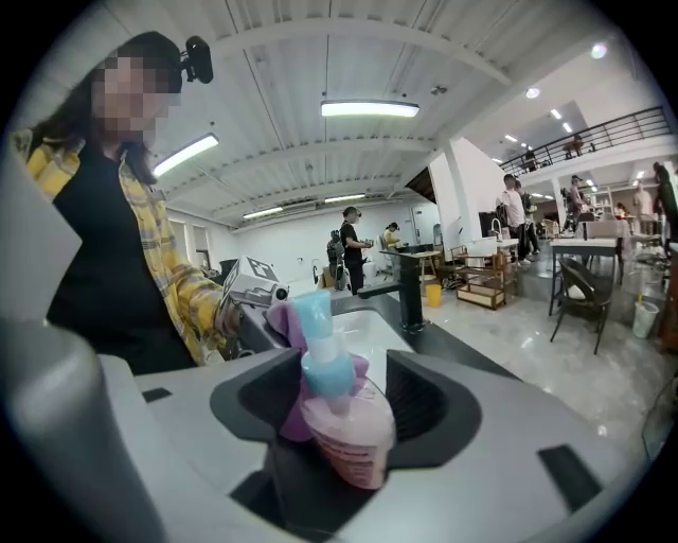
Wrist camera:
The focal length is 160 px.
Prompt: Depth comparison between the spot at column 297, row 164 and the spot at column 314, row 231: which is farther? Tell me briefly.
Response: The spot at column 314, row 231.

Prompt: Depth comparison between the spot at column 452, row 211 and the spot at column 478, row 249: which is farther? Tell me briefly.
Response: The spot at column 452, row 211.

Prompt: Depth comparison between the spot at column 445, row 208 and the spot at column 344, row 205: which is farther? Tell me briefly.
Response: The spot at column 344, row 205.

